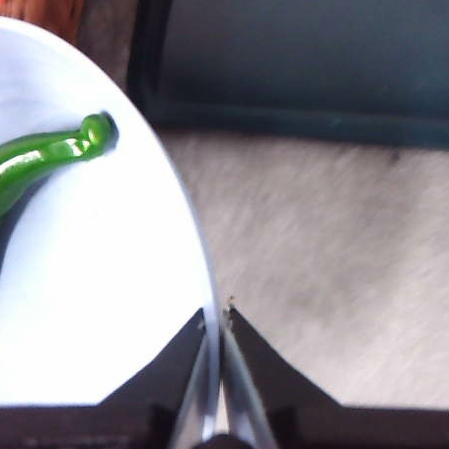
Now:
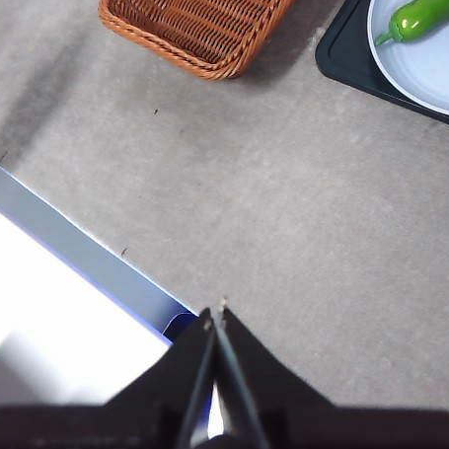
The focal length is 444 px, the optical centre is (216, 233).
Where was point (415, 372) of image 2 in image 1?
out of view
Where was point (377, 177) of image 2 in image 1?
[283, 273]
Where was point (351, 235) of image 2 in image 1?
hidden
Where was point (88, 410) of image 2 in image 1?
on the gripper
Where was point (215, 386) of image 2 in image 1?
on the gripper
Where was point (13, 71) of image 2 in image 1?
out of view
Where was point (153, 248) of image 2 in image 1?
out of view
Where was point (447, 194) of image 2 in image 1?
[403, 277]
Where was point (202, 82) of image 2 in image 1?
hidden
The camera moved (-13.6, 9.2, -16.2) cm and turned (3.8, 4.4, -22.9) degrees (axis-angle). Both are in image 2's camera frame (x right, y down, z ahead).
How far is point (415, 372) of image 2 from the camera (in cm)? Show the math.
In image 1: out of view, so can't triangulate
Depth by eye ≈ 34.2 cm
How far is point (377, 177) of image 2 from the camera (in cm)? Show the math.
In image 1: (283, 273)
Lens distortion: small
Corrected for the turn = (283, 273) rotated by (-3.8, -4.4, 22.9) degrees = (223, 318)
Shift in x = 223 - 377 = -154 px
Pixels from centre = 223 - 216 = 7 px
Depth = (focal length × move right - pixels from centre × move ahead) / shift = (444 × (-13.6) - 7 × (-16.2)) / (-154) = (-6038.4 - (-113.4)) / (-154) = -5925 / (-154) = 38.5 cm
